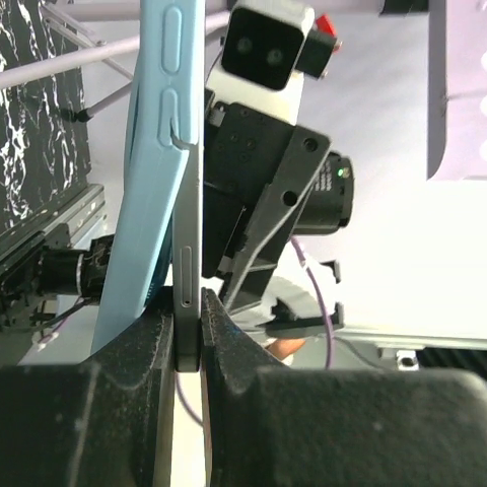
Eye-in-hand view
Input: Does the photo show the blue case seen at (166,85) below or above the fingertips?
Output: above
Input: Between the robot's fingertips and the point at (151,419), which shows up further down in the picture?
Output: the point at (151,419)
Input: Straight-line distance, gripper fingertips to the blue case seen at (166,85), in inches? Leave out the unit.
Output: 3.2
